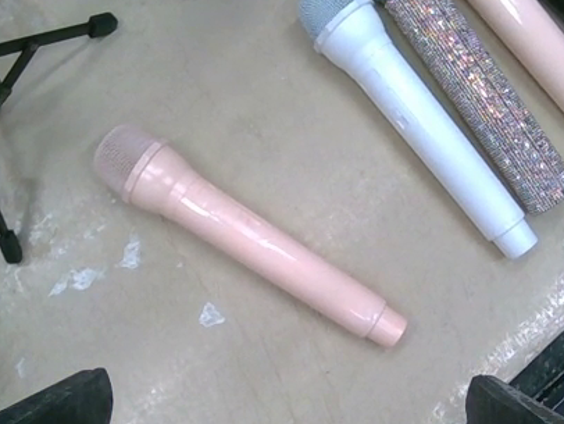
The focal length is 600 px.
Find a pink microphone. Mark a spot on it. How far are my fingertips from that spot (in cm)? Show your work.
Where the fingertips would meet: at (287, 384), depth ~ 14.8 cm
Pink microphone: at (143, 170), depth ~ 37.7 cm
Forward = object depth - fingertip depth = 37.7 - 14.8 = 22.9 cm
Right of the fingertips ~ -10.2 cm
Down from the fingertips ~ -9.6 cm
Total distance = sqrt(forward**2 + right**2 + down**2) = sqrt(22.9**2 + (-10.2)**2 + (-9.6)**2) = 26.8 cm
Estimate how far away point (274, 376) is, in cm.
42.3
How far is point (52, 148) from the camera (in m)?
0.419
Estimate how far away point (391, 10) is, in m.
0.416
